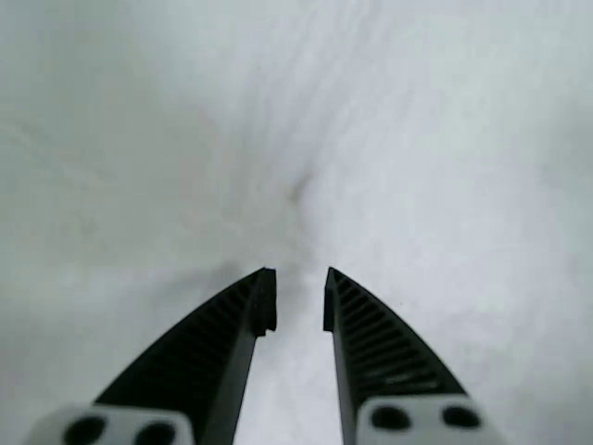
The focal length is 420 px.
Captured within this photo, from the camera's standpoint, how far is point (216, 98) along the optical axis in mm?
127

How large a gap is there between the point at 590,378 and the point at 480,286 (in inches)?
2.01

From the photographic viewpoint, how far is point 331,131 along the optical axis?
0.129 m

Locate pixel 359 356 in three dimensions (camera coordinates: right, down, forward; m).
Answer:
(0.014, 0.030, 0.093)

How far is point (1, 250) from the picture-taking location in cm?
13.1

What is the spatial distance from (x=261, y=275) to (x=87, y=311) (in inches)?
2.28

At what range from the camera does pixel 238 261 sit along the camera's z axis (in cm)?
13.3

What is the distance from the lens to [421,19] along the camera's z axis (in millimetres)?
126

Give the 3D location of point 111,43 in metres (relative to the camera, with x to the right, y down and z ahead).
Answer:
(-0.055, -0.053, 0.125)

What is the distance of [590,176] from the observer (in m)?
0.133

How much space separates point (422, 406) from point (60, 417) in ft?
0.210

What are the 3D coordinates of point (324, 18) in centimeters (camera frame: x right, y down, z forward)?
(0.8, -6.1, 12.5)

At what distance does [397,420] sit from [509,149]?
0.307ft

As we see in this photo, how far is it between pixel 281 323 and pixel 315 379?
22mm

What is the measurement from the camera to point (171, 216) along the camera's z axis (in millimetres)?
131

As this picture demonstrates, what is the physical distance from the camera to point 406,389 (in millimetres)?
83

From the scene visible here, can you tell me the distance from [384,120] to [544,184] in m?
0.055

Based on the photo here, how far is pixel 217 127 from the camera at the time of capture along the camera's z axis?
0.420ft
